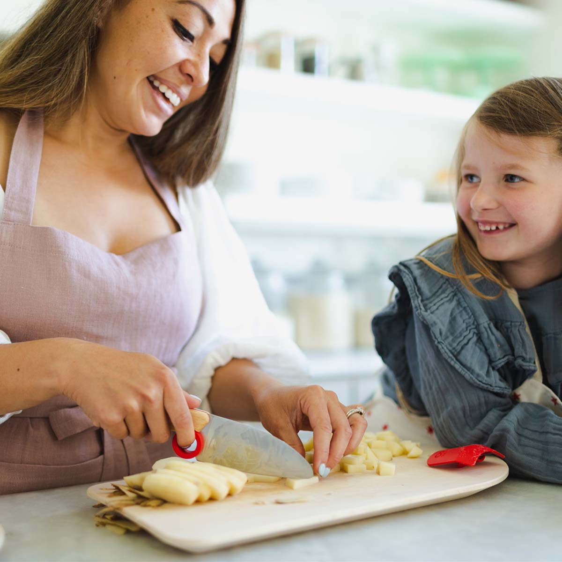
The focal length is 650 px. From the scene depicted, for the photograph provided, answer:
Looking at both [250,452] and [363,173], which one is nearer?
[250,452]

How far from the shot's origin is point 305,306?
2604 mm

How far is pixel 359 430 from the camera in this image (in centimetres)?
89

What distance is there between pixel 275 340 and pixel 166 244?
0.26m

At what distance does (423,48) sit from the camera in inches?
121

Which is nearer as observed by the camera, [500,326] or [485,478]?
[485,478]

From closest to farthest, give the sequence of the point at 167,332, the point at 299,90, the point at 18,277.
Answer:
the point at 18,277 < the point at 167,332 < the point at 299,90

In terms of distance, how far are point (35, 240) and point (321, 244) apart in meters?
2.11

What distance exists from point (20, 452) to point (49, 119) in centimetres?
54

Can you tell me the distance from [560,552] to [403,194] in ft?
7.10

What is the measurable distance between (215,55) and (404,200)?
167cm

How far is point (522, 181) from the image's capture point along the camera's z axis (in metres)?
1.02

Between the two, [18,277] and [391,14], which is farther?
[391,14]

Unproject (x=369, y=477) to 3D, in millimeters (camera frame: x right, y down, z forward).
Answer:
(115, 256, 849)

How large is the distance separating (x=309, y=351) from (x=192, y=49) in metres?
1.68

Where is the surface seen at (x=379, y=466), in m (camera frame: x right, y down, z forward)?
(0.13, 0.25, 0.87)

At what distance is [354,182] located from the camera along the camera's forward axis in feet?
8.67

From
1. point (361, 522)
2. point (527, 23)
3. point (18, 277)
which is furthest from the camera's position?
point (527, 23)

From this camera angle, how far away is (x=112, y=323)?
1.02m

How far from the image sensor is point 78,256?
97 cm

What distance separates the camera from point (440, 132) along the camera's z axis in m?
3.14

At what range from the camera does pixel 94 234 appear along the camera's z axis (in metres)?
1.05

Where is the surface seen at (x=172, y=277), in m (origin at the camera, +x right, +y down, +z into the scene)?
(-0.18, -0.01, 1.10)
